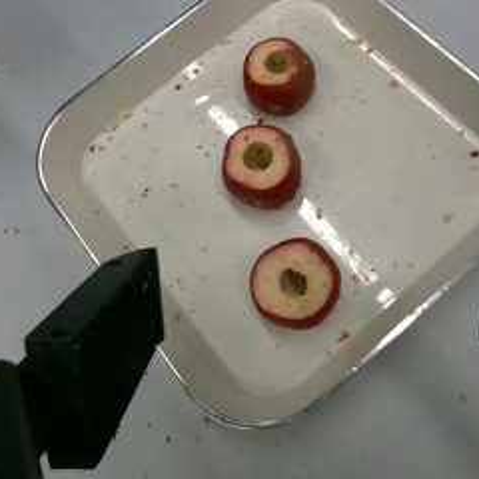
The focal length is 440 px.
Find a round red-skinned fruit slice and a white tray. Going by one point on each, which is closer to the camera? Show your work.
Round red-skinned fruit slice: pixel (296, 280), depth ≈ 14.6 cm
White tray: pixel (420, 146), depth ≈ 17.0 cm
Compare the depths: 14.6 < 17.0
Closer: round red-skinned fruit slice
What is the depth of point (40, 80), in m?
0.203
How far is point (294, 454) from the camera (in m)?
0.148
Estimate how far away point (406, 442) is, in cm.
14.6
